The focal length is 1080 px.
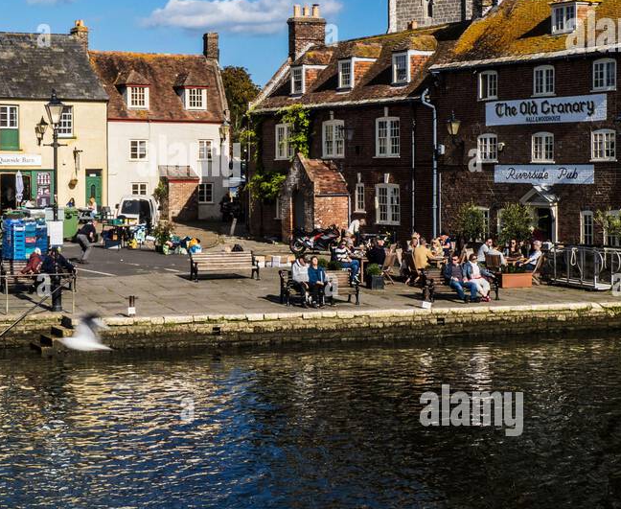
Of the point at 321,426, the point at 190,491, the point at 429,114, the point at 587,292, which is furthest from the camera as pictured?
the point at 429,114

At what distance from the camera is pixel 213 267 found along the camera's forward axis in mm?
33891

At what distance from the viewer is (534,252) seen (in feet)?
116

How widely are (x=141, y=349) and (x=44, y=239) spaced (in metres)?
9.58

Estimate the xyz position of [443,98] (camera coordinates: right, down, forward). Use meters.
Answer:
(5.04, -5.99, 41.86)

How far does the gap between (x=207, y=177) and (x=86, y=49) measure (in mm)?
9779

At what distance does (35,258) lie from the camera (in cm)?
3011

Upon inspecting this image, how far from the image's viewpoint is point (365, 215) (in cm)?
4460

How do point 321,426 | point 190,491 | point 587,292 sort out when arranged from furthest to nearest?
point 587,292 → point 321,426 → point 190,491

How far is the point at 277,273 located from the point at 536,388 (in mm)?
14063

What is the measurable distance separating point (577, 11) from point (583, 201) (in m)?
6.54

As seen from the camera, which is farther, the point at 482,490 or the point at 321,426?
the point at 321,426

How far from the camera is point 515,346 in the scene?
28732mm

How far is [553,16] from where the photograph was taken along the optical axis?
38.3 meters

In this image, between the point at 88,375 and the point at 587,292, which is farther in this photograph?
the point at 587,292

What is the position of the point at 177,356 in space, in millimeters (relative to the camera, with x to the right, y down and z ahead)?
(-3259, 2495, 26406)

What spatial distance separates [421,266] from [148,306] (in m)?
9.43

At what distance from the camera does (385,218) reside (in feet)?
144

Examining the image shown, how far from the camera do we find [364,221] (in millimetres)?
44544

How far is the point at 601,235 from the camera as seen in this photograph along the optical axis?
36649 mm

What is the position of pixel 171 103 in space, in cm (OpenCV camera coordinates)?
(-773, -841, 5922)

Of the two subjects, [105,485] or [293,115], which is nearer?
[105,485]

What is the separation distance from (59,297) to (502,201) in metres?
17.9
